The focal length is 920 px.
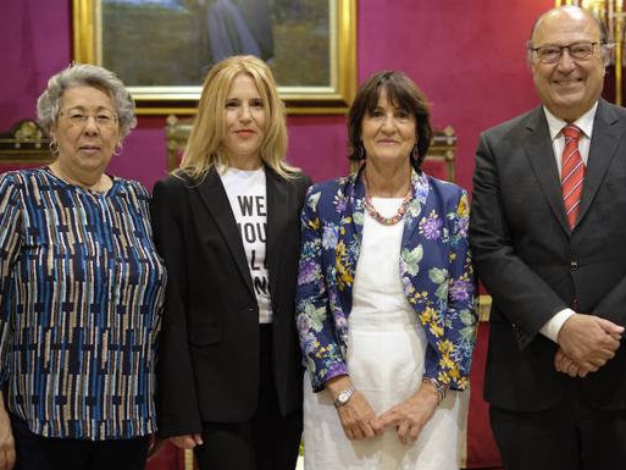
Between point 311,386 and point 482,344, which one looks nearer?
point 311,386

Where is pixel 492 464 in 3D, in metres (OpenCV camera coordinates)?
(0.72, 0.92, 3.65)

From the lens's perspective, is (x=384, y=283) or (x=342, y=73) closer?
(x=384, y=283)

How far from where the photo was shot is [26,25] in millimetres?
5969

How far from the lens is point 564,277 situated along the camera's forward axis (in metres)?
2.24

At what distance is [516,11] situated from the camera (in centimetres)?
637

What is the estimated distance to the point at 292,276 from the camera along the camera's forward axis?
239 centimetres

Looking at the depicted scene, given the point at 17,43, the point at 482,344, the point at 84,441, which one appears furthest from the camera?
the point at 17,43

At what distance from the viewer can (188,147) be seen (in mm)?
2514

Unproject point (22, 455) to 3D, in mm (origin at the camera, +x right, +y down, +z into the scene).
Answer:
(-678, 516, 2145)

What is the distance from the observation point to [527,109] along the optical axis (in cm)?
644

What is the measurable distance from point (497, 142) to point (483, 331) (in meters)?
1.33

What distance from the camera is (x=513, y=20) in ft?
20.9

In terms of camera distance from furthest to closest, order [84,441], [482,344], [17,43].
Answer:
[17,43]
[482,344]
[84,441]

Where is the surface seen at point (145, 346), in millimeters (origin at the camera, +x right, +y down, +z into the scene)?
(-406, 269, 2226)

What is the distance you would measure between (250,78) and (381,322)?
741mm

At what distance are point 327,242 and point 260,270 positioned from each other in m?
0.19

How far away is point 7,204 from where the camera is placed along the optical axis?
214 centimetres

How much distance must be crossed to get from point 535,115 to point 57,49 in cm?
434

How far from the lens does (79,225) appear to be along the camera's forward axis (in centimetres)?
219

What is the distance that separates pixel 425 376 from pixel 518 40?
4600 mm

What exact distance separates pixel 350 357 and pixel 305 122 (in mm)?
4043

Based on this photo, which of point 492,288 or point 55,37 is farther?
point 55,37
